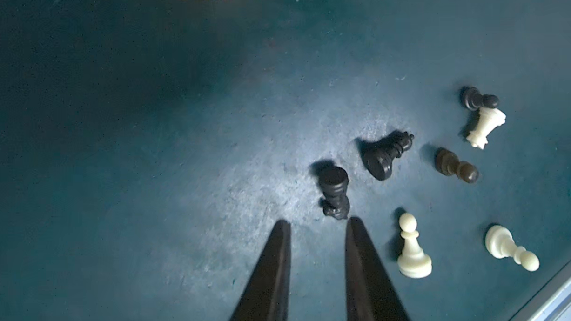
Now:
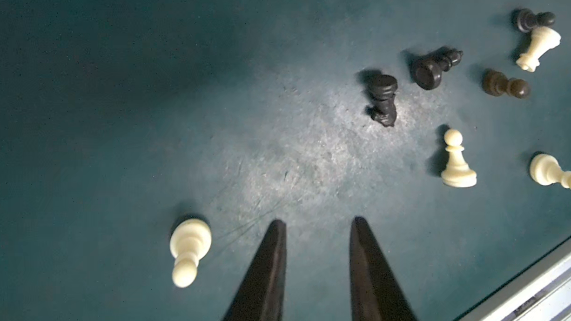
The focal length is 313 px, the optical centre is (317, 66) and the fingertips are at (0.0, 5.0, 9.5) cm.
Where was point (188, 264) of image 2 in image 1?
out of view
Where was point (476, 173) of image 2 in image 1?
[431, 260]
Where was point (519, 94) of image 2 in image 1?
[468, 179]
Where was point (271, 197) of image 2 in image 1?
[218, 308]
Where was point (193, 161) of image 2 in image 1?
[128, 282]
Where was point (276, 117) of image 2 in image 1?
[222, 221]
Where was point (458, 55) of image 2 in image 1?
[409, 140]
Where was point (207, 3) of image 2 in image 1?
[143, 111]
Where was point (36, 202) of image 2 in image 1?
out of view
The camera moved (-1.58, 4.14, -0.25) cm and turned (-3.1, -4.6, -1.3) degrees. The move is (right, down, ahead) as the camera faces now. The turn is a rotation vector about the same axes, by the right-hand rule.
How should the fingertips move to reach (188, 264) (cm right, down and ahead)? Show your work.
Match in image 1: out of view, so can't triangulate
Depth ~ 15.4 cm
Right of the camera ~ -6.3 cm
Down from the camera ~ 9.2 cm
Offset = (right, down, depth) - fingertips = (-6.3, 9.2, 15.4) - (0.0, 5.0, 9.5) = (-6.3, 4.2, 5.9) cm
Is that point where the fingertips would close? no
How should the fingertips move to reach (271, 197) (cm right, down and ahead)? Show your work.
Match in image 1: (218, 308)
Lens distortion: small
Without the rotation = (218, 308) rotated by (3.1, 4.6, 1.3) degrees = (243, 275)
Shift in y = 275 - 197 = 78 px
Pixels from centre = 275 - 66 = 209 px
Depth = (focal length * move down - pixels from centre * move ahead) / shift = (313 * 4.14 - 209 * (-0.25)) / 78 = (1295.82 - (-52.25)) / 78 = 1348.07 / 78 = 17.3 cm
Right of the camera ~ -2.5 cm
Down from the camera ~ 6.8 cm
Offset = (right, down, depth) - fingertips = (-2.5, 6.8, 17.3) - (0.0, 5.0, 9.5) = (-2.5, 1.8, 7.8) cm
Is that point where the fingertips would close? no
